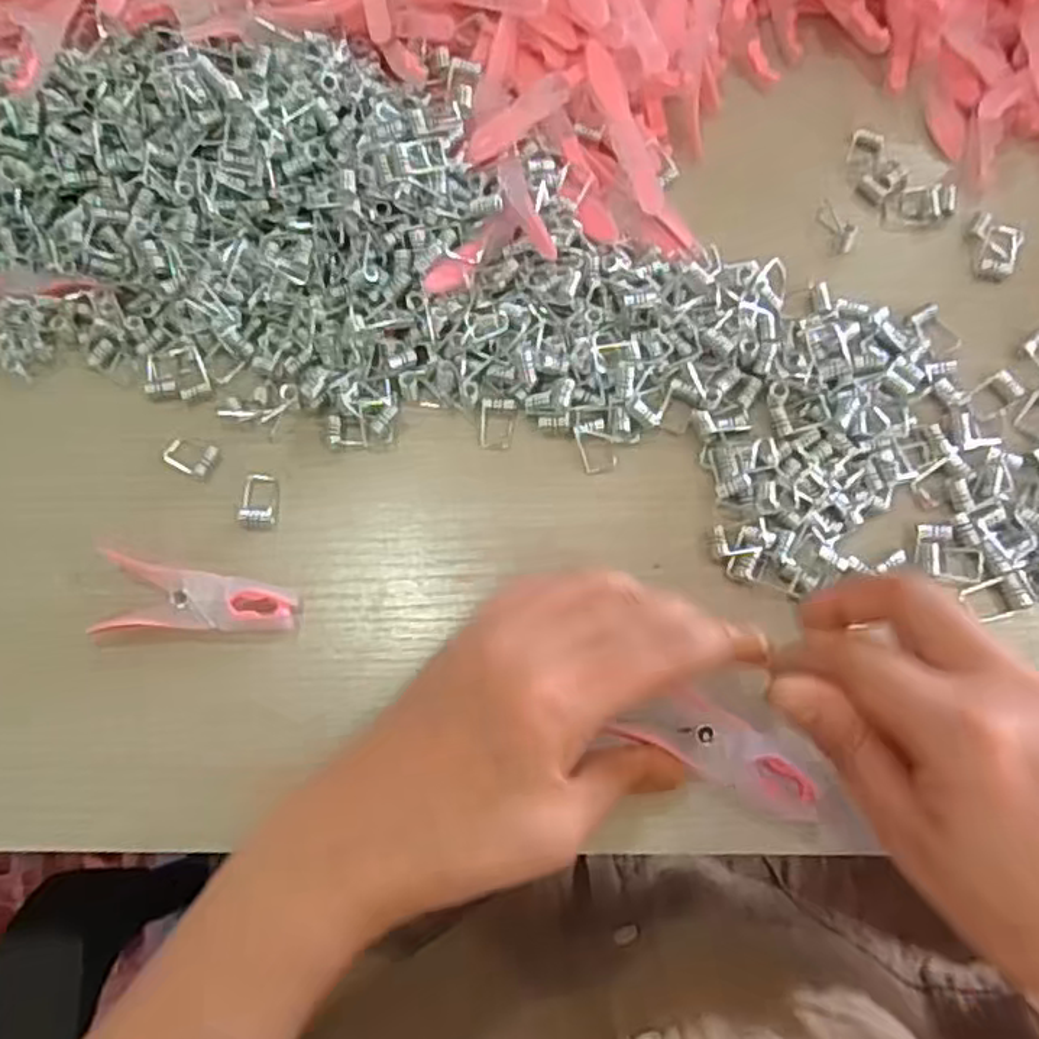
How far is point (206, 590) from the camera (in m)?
0.330
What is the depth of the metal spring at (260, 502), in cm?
35.4
